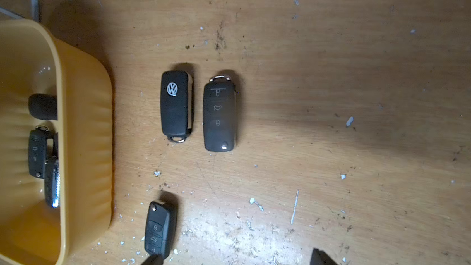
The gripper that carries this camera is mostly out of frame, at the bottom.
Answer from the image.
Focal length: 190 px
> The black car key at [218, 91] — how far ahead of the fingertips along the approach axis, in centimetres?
11.9 cm
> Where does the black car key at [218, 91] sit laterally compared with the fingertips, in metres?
Left by 0.014 m
